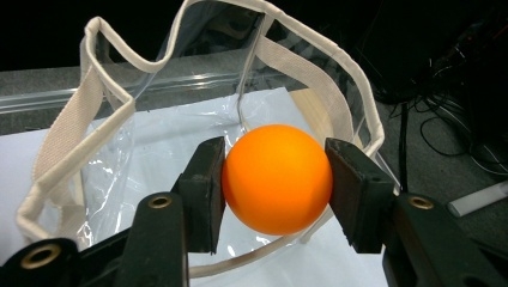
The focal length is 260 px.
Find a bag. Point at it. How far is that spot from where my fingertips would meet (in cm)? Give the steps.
Where the fingertips would meet: pixel (274, 158), depth ≈ 11.2 cm
Bag: pixel (247, 72), depth ≈ 31.4 cm
Forward = object depth - fingertip depth = 31.4 - 11.2 = 20.2 cm
Right of the fingertips ≈ -1.6 cm
Down from the fingertips ≈ -9.2 cm
Total distance = √(forward² + right² + down²) = √(20.2² + (-1.6)² + (-9.2)²) = 22.3 cm
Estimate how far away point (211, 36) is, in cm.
27.9
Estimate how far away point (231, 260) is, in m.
0.115
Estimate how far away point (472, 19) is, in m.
1.302
